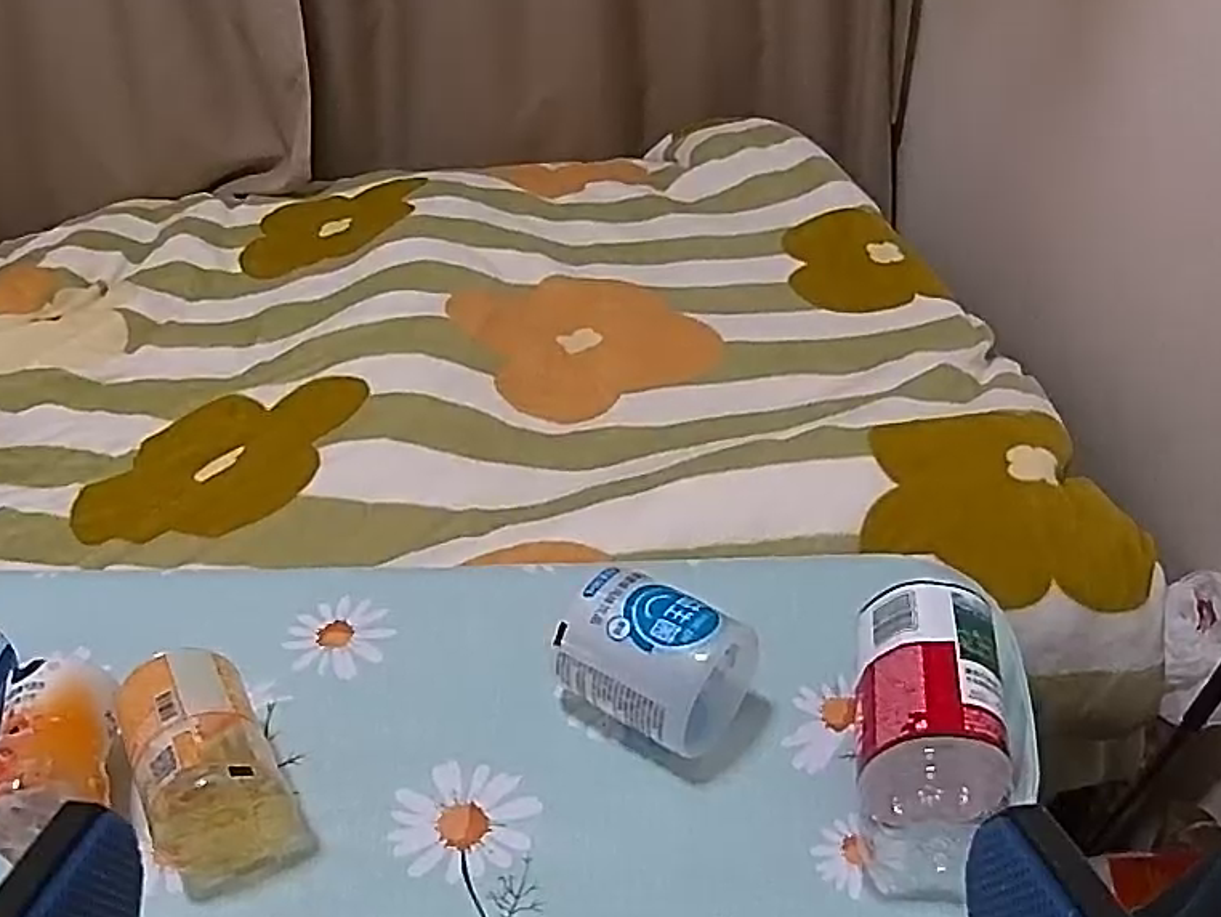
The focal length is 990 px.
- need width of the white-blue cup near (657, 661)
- ~8.4 centimeters
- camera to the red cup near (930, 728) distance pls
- ~35.0 centimeters
